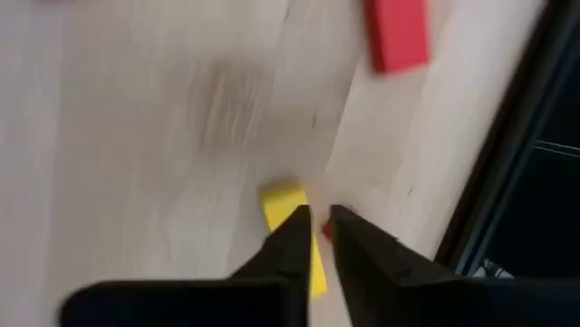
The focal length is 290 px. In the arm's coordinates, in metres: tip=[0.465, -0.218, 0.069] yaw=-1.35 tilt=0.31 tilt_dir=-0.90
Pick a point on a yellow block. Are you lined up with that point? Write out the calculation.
Yellow block: at (283, 199)
Where the gripper would land: (277, 170)
Gap right in the image ≈ 0.001 m
Gap up in the image ≈ -0.014 m
Image right, in the arm's axes = (cos(yaw), sin(yaw)) = (cos(-1.35), sin(-1.35)) = (0.219, -0.976)
Image up, in the arm's axes = (-sin(yaw), cos(yaw)) = (0.976, 0.219)
Move = gap right * image right + gap up * image up = 0.001 * (0.219, -0.976) + (-0.014) * (0.976, 0.219) = (-0.013, -0.004) m
New position = tip + move = (0.465, -0.218) + (-0.013, -0.004) = (0.452, -0.222) m
Length of the move = sqrt((-0.013)^2 + (-0.004)^2) = 0.014 m
Lined up (within 0.02 m)? 0.014 < 0.02, so yes
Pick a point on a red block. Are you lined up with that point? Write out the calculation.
Red block: at (395, 16)
Where the gripper would land: (277, 170)
Gap right in the image ≈ 0.059 m
Gap up in the image ≈ 0.084 m
Image right, in the arm's axes = (cos(yaw), sin(yaw)) = (cos(-1.35), sin(-1.35)) = (0.219, -0.976)
Image up, in the arm's axes = (-sin(yaw), cos(yaw)) = (0.976, 0.219)
Move = gap right * image right + gap up * image up = 0.059 * (0.219, -0.976) + 0.084 * (0.976, 0.219) = (0.095, -0.039) m
New position = tip + move = (0.465, -0.218) + (0.095, -0.039) = (0.560, -0.257) m
Length of the move = sqrt(0.095^2 + (-0.039)^2) = 0.103 m
Lined up (within 0.02 m)? 0.103 >= 0.02, so no
